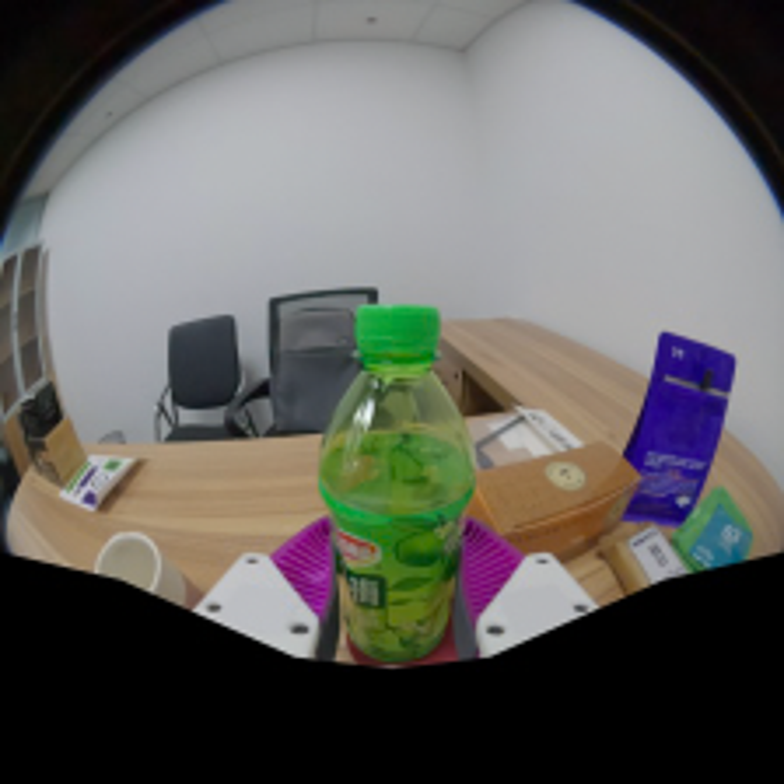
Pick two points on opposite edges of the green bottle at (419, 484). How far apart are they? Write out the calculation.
Real size ≈ 4.8 cm
Endpoints: (320, 484), (474, 484)
Size in the image = 474 - 320 = 154 px
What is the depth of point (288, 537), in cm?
25.2
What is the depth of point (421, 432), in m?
0.086
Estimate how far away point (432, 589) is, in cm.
9.8
